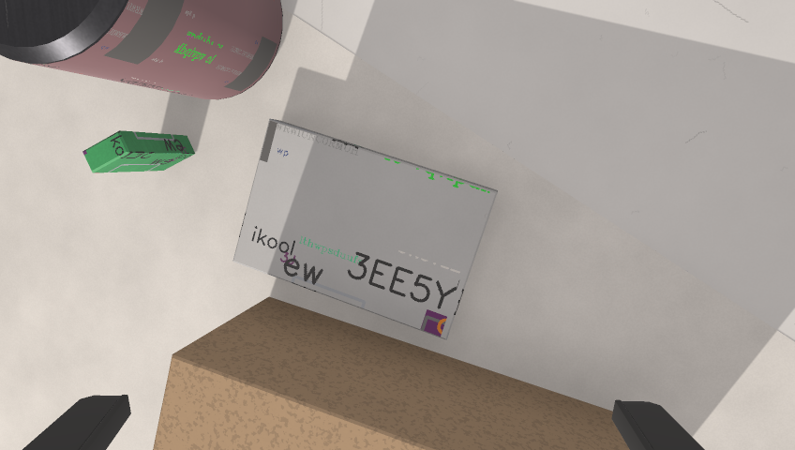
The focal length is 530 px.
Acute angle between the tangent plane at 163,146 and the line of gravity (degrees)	0
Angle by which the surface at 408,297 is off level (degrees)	0
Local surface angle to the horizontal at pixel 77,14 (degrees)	0
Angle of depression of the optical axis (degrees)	77
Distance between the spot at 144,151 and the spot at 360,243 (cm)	10.4
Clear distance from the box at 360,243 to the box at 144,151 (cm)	4.0
